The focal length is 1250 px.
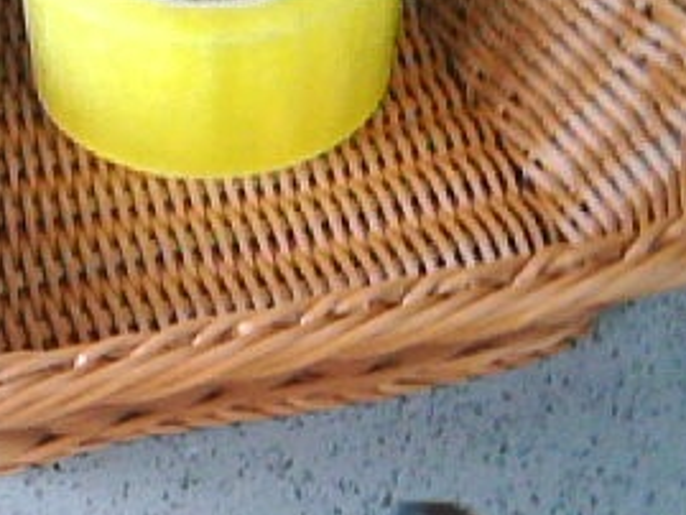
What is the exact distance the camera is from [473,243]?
1.111 ft

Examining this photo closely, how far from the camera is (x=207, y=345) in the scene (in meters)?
0.241

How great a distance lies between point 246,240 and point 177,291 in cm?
2.5

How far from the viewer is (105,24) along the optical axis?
319 millimetres

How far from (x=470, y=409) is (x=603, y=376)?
3.6 centimetres

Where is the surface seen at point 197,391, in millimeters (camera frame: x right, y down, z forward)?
(-34, 31, 289)

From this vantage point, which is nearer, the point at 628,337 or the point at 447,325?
the point at 447,325

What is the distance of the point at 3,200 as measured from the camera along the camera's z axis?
0.342 metres

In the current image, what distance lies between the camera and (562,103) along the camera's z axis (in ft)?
1.147

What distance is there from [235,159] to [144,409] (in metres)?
0.091

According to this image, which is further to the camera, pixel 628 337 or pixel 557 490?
pixel 628 337

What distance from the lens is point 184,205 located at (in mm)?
347

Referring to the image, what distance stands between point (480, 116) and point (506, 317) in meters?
0.133

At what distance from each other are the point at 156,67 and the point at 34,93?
2.76 inches

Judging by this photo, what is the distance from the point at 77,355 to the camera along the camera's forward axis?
0.780 feet

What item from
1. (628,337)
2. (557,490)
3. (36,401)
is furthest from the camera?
(628,337)

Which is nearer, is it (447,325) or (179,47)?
(447,325)

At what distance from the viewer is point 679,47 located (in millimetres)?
319

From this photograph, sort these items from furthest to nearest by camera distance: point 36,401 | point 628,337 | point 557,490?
point 628,337, point 557,490, point 36,401

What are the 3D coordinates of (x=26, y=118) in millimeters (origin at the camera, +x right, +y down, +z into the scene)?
(-94, -42, 365)

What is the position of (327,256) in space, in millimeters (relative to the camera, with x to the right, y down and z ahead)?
(-4, 0, 333)

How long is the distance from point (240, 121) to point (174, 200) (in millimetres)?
31

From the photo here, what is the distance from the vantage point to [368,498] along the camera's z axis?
299 millimetres
